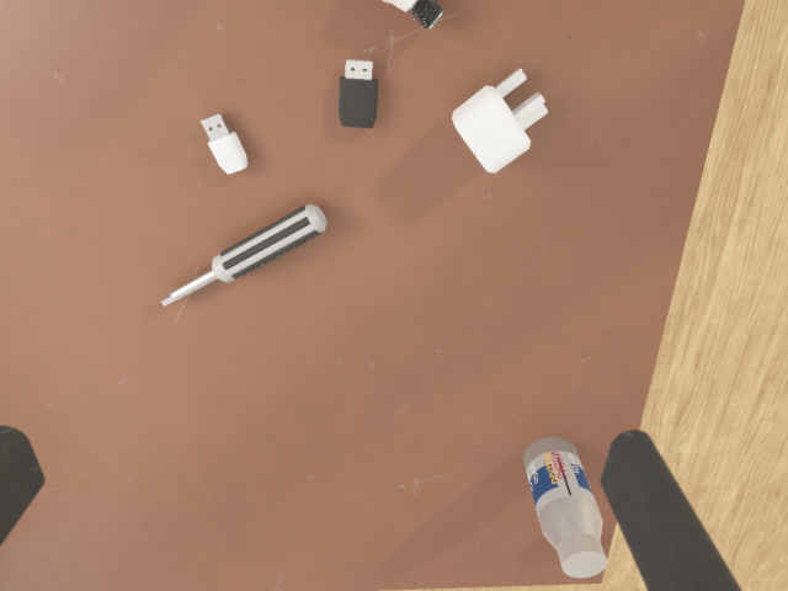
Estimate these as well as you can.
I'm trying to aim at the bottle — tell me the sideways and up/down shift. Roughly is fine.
5 inches right / 9 inches down
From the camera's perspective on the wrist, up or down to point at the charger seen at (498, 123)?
Up
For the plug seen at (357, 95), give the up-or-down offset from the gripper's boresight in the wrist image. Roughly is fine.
1 inch up
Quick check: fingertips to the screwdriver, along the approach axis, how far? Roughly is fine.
9 inches
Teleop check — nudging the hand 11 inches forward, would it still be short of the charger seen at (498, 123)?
No
